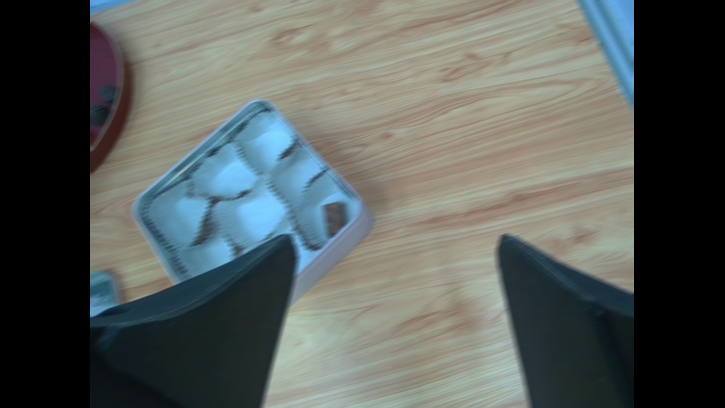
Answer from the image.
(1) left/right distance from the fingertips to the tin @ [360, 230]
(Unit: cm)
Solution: About 3.5 cm left, I think.
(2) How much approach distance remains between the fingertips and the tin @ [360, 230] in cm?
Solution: 12.9 cm from the fingertips.
